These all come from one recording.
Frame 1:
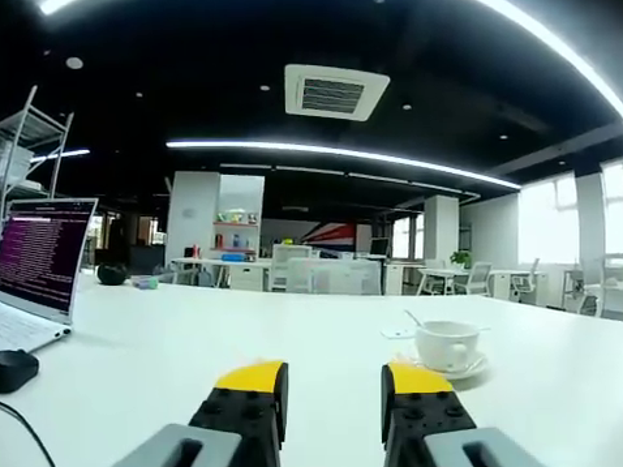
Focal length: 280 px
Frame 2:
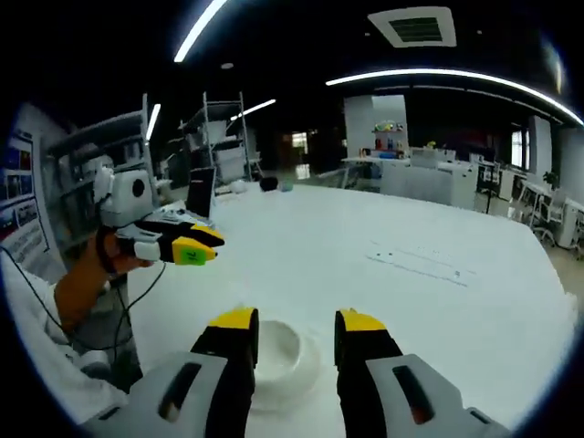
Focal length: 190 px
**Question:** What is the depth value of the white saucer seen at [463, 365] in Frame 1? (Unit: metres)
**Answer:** 0.31 m

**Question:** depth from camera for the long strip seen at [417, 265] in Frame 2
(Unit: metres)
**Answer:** 0.41 m

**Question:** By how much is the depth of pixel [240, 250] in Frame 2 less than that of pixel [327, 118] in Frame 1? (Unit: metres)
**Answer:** 2.65 m

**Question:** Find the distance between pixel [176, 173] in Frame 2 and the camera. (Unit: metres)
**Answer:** 5.09 m

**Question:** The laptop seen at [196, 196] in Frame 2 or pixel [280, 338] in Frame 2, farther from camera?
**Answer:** The laptop seen at [196, 196] in Frame 2

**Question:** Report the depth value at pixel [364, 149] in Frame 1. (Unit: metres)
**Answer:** 4.11 m

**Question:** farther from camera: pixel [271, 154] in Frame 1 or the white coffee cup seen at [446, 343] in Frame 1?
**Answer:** Pixel [271, 154] in Frame 1

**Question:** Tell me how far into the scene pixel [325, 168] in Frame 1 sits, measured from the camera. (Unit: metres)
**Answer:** 5.30 m

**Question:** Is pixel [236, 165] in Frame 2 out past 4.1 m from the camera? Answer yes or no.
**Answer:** No

